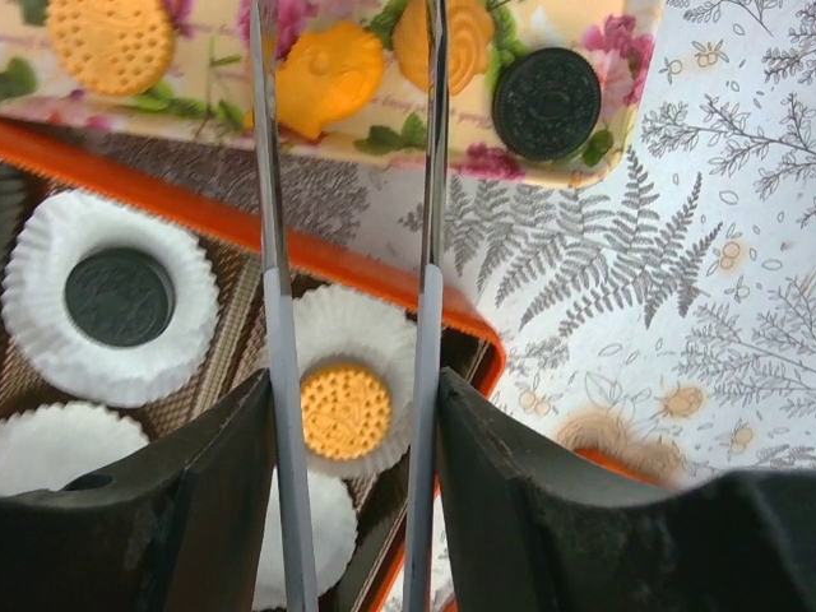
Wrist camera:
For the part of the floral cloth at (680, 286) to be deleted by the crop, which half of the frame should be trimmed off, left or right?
right
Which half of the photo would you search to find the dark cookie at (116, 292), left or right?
left
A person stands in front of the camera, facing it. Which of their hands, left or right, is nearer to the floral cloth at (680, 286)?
left
